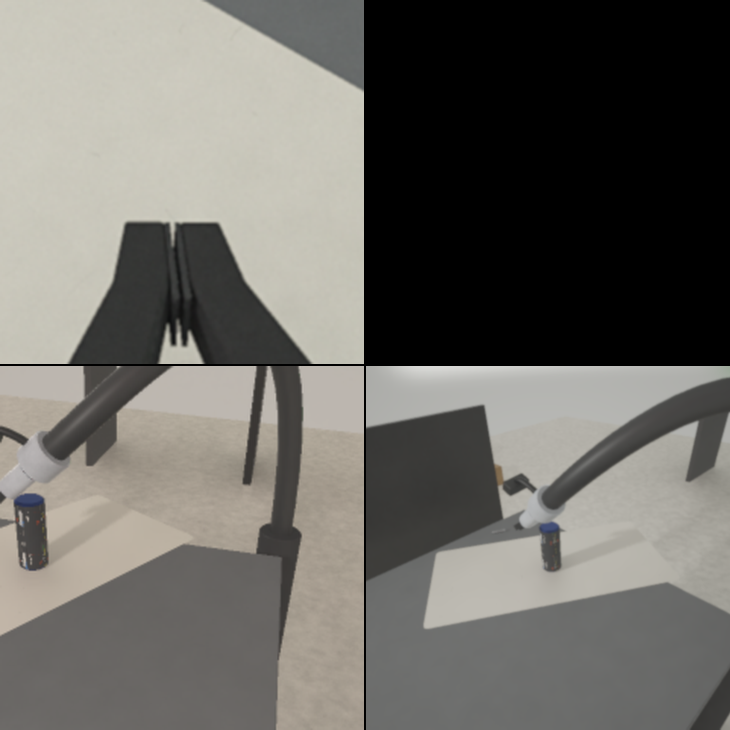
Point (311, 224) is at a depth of 0.265 m.
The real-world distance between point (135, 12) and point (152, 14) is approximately 0.008 m.
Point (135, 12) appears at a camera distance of 0.280 m.
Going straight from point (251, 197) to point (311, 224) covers 0.026 m.
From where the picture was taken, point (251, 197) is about 0.263 m away.
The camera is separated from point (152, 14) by 0.281 m.
